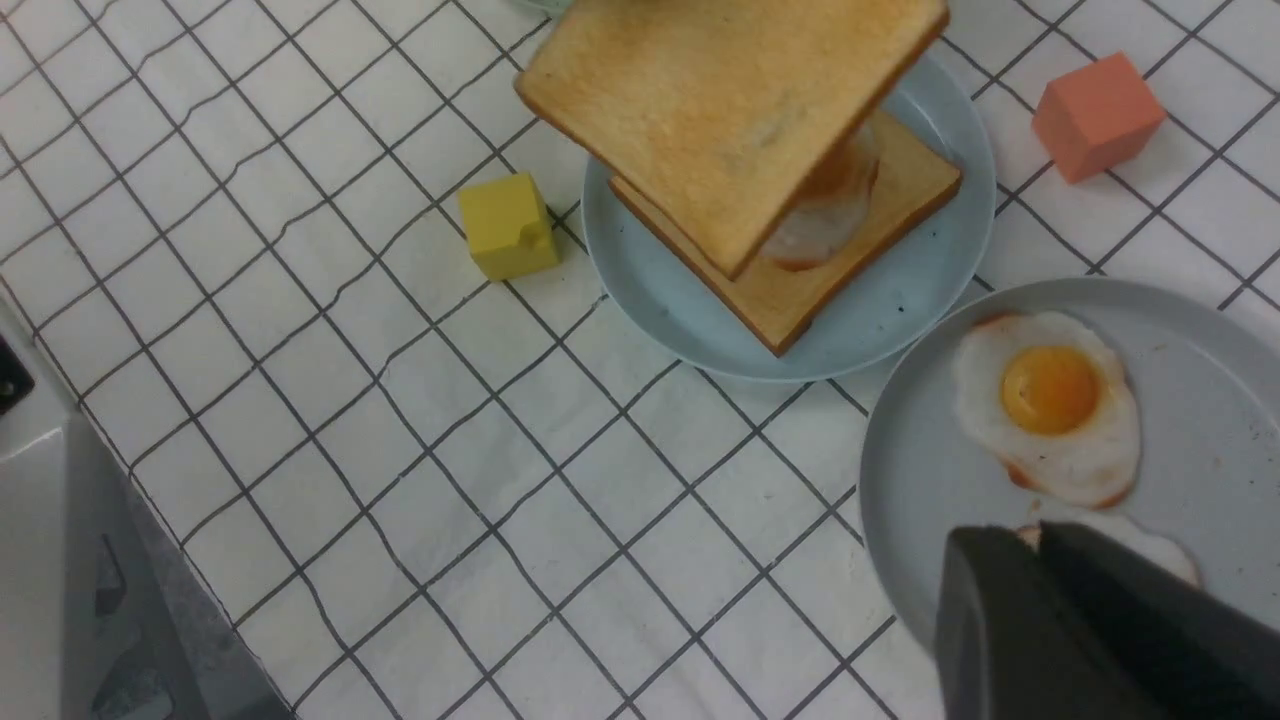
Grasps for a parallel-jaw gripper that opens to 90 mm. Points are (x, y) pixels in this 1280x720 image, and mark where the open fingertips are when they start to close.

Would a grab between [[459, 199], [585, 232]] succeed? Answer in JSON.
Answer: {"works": true}

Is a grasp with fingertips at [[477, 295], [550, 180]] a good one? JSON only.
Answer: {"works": true}

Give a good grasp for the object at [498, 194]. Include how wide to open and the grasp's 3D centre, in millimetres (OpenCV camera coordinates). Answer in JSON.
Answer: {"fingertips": [[460, 253], [574, 221]], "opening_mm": 58, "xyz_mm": [-69, -67, 438]}

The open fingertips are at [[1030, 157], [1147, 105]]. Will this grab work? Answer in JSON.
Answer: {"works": true}

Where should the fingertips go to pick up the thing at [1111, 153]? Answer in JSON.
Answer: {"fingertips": [[1020, 189], [1165, 87]]}

